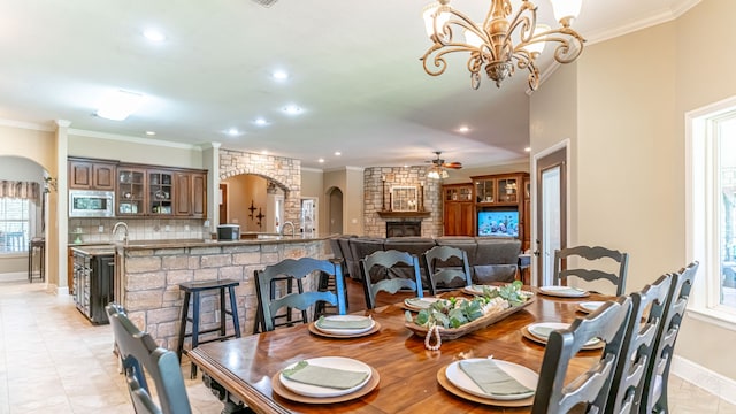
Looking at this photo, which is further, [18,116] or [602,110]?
[18,116]

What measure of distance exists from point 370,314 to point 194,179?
707 cm

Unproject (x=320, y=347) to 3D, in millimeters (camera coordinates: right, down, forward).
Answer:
(-179, 529, 1503)

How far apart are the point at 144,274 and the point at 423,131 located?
4.96 meters

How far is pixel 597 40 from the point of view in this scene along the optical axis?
3.41 meters

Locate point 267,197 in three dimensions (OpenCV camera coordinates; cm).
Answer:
(-294, -29, 1167)

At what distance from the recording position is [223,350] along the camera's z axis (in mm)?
1471

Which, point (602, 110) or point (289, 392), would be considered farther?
point (602, 110)

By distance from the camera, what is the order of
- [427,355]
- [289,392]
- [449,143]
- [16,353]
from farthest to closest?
[449,143] > [16,353] > [427,355] > [289,392]

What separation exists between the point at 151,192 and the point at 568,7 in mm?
7485

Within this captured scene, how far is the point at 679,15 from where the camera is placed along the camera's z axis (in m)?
3.06

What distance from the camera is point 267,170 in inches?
375

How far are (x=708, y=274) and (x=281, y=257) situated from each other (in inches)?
144

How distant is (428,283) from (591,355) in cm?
124

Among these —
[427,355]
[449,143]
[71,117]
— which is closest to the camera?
[427,355]

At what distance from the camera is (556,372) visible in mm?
749

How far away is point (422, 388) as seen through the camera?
1.16 metres

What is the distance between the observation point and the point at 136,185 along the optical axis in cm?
730

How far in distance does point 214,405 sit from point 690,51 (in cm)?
429

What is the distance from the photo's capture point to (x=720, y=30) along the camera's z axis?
2.74 meters

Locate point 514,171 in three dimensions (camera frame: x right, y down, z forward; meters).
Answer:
(3.80, -0.91, 10.36)

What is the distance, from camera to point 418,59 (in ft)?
12.5
